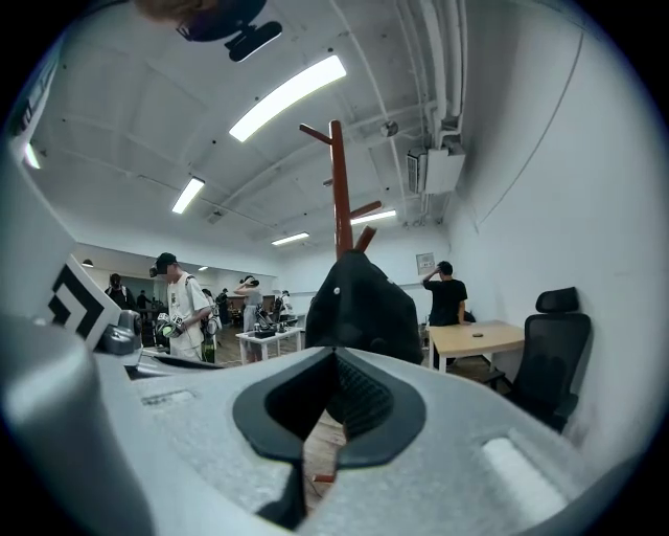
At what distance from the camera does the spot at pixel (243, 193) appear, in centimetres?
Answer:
That's 294.0 centimetres.
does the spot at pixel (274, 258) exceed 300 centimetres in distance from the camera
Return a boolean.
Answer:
True
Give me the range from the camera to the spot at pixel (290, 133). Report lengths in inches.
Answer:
I'd estimate 72.8 inches.
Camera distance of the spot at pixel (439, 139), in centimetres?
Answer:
Maybe 132.2 centimetres.
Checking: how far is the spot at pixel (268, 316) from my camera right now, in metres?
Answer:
Looks like 2.557 metres.
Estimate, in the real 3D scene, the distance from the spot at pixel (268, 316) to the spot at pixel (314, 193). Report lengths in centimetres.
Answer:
About 268.7 centimetres.
